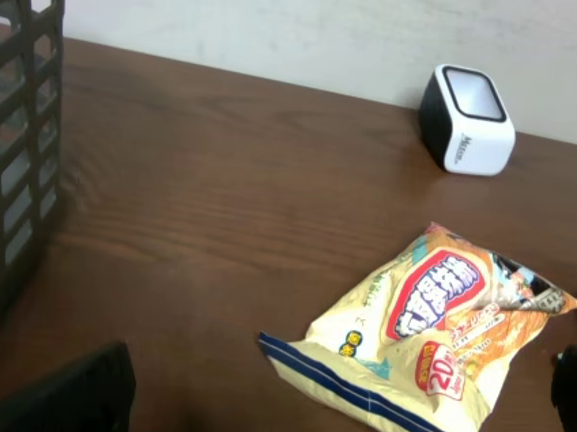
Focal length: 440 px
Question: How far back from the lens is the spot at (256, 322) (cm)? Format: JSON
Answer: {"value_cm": 29.4}

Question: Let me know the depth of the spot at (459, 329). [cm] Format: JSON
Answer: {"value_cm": 27.9}

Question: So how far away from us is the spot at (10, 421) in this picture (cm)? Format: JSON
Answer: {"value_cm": 6.8}

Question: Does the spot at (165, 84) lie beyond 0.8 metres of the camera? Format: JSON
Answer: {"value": false}

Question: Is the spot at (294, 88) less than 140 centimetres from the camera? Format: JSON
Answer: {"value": true}

